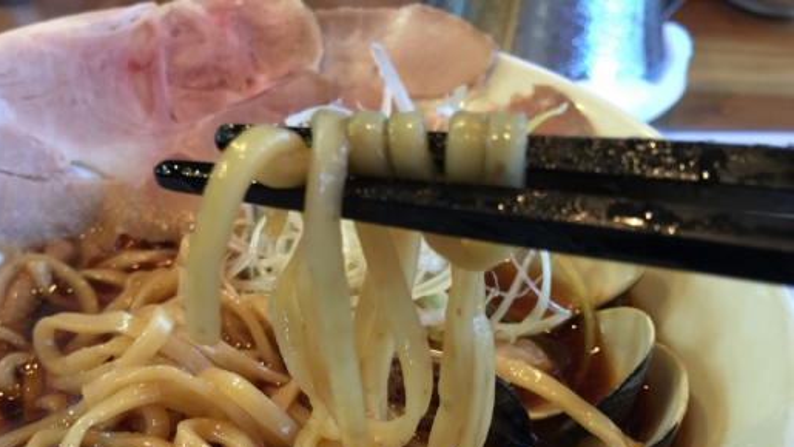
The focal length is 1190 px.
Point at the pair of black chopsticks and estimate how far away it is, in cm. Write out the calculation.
Position in the image: (589, 204)
Opposite edges: (159, 181), (793, 213)
Size in pixels = √((793 − 159)² + (213 − 181)²) = 635 px
Real size ≈ 9.2 cm
Distance from the camera = focal length × real size ÷ size in pixels = 1190 × 9.2 ÷ 635 = 17.2 cm
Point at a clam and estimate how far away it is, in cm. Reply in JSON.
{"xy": [652, 415], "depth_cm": 25.0}
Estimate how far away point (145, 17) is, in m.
0.335
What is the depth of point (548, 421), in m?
0.249
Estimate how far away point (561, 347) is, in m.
0.274
